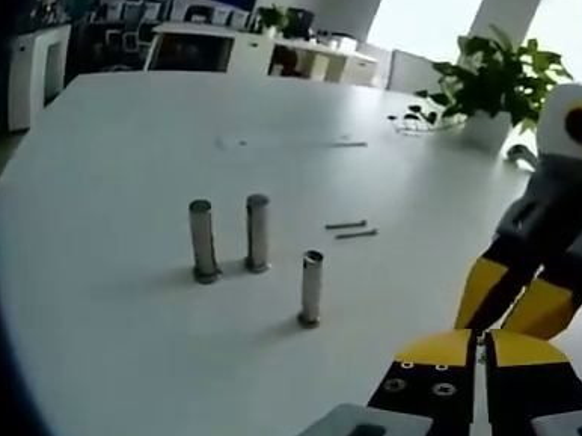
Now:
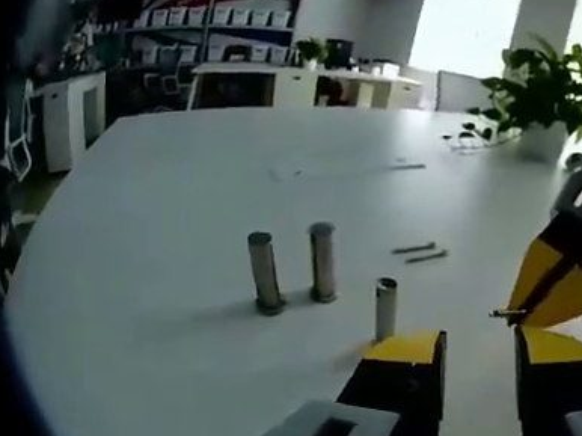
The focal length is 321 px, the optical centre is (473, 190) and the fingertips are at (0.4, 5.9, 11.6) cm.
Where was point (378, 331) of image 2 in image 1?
[304, 304]
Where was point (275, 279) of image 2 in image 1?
[212, 248]
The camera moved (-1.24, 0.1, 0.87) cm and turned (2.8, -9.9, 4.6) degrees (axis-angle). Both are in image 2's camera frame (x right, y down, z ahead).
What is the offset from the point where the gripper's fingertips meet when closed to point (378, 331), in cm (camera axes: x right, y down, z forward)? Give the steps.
Same point in image 1: (304, 304)
Lens distortion: too large to triangulate
Estimated depth ≈ 19.8 cm
Right of the camera ≈ -6.5 cm
Down from the camera ≈ 9.6 cm
Offset = (right, down, depth) − fingertips = (-6.5, 9.6, 19.8) − (0.4, 5.9, 11.6) = (-6.9, 3.7, 8.2) cm
Would the fingertips close on that exact spot? no
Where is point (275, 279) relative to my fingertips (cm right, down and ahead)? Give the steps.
Same point in image 1: (212, 248)
Lens distortion: too large to triangulate
Estimated depth ≈ 20.0 cm
Right of the camera ≈ -14.9 cm
Down from the camera ≈ 6.7 cm
Offset = (right, down, depth) − fingertips = (-14.9, 6.7, 20.0) − (0.4, 5.9, 11.6) = (-15.3, 0.8, 8.4) cm
Would the fingertips close on that exact spot? no
